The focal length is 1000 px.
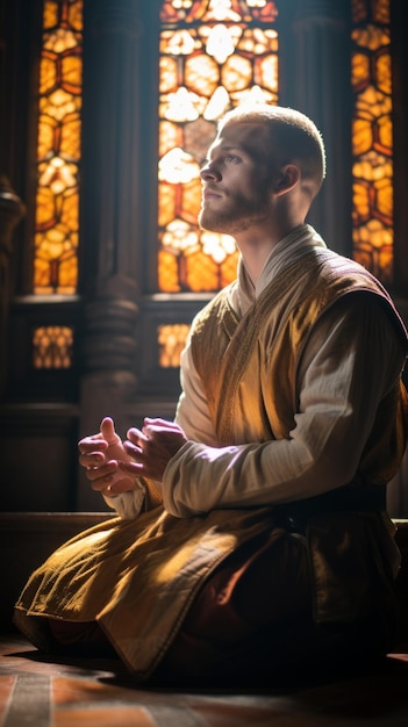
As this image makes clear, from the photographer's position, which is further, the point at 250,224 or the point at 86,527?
the point at 86,527

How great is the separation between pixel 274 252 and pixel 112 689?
3.53 ft

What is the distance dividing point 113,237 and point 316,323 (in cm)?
302

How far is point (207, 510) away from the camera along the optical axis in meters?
2.11

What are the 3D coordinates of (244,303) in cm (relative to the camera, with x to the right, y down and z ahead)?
(10, -15, 246)

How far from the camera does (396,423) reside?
7.32 ft

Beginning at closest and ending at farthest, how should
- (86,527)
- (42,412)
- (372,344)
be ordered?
(372,344)
(86,527)
(42,412)

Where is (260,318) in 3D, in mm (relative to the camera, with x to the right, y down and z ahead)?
(130, -102, 2283)

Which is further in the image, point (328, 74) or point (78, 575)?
point (328, 74)

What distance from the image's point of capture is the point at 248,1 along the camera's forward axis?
5.34 m

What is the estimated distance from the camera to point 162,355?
501 cm

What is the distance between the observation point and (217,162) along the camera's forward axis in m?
2.41

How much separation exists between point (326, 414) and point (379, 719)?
0.64 meters

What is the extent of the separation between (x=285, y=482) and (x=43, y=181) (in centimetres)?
364

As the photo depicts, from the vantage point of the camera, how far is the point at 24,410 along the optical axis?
15.8 ft

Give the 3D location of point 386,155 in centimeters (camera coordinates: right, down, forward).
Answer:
(94, -107, 513)

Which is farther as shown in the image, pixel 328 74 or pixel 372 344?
pixel 328 74

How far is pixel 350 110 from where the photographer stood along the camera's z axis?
5.12 metres

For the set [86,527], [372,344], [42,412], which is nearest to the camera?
[372,344]

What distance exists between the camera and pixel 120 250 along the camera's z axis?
4.99m

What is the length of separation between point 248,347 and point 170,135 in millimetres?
3178

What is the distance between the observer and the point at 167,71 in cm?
532

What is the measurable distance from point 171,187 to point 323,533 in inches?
134
